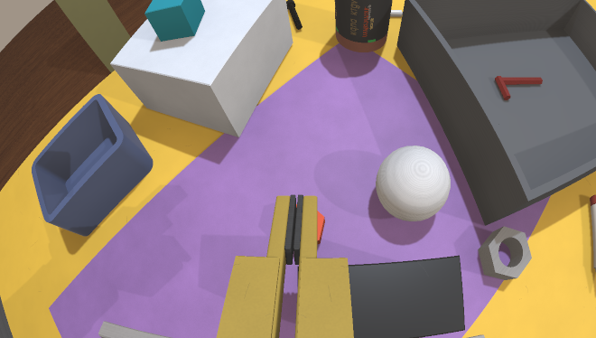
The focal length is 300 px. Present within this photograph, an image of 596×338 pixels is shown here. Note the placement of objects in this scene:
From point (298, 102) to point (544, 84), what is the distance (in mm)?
294

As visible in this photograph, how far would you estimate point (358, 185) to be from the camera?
0.25 m

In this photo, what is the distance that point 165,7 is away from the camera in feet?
0.68

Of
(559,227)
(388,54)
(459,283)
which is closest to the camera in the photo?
(459,283)

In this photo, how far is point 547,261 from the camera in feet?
0.66

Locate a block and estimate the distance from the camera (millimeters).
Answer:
(175,12), 211 millimeters

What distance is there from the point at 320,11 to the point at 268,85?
134 mm

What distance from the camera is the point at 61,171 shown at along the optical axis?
0.916 ft

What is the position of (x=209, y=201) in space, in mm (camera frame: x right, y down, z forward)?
(-78, 29, 261)

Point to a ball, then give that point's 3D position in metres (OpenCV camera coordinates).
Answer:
(413, 183), at (0.076, 0.010, 0.190)

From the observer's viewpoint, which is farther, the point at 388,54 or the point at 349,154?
the point at 388,54

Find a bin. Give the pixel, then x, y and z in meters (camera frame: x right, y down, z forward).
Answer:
(79, 158), at (-0.256, -0.010, 0.290)

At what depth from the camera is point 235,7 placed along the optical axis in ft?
0.81

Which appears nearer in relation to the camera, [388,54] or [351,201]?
[351,201]

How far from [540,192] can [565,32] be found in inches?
14.00

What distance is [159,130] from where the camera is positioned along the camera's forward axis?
11.94 inches

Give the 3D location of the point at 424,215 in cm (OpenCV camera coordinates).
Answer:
(8.9, 3.3, 19.8)

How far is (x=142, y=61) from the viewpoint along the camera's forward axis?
0.23 metres

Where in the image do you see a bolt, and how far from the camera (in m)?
(293, 14), 0.339 m

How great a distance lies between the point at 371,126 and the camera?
0.27 metres

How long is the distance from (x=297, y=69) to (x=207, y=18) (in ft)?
0.36

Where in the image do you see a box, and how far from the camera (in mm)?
(405, 299), 142 mm

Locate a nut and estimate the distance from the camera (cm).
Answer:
[516, 253], 19.9 cm
